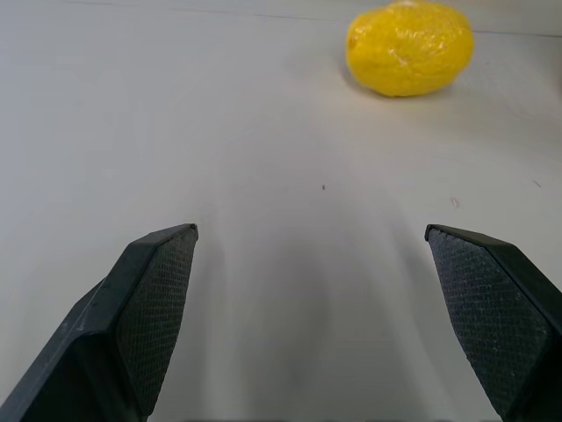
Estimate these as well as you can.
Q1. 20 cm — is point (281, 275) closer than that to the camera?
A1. Yes

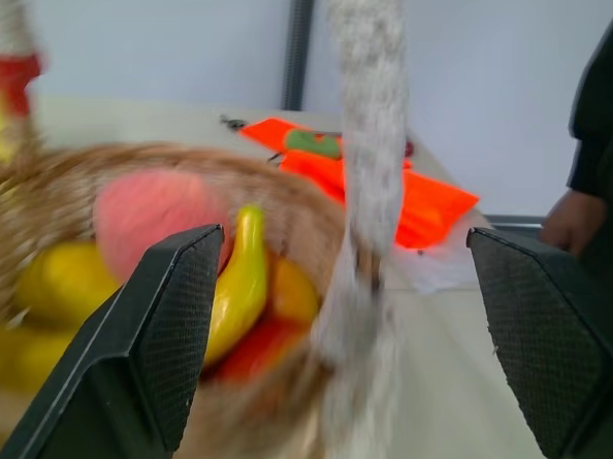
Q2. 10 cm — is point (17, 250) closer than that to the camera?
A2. No

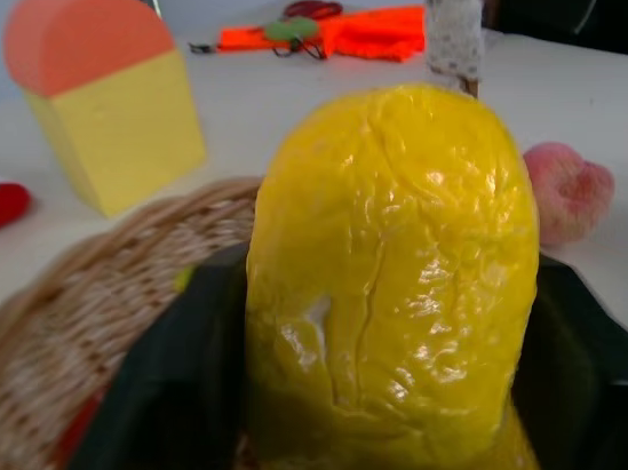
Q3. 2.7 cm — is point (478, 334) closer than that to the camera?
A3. No

